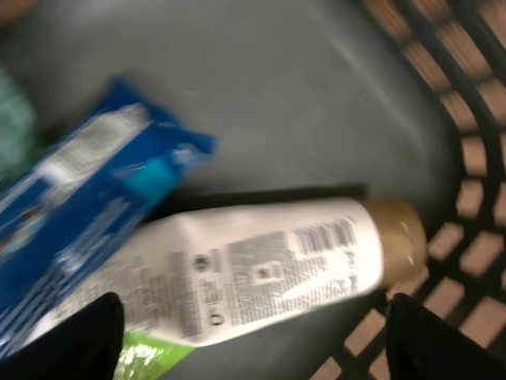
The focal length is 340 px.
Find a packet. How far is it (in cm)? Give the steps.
Position in the image: (15, 260)
Endpoints: (3, 196), (84, 278)
Size in pixels = √((84 - 3)² + (278 - 196)²) = 115 px
Physical size ≈ 4.3 cm
Distance = focal length × physical size / size in pixels = 340 × 4.3 / 115 = 12.7 cm
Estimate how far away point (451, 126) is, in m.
0.199
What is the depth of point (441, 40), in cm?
16.8
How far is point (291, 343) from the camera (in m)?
0.207
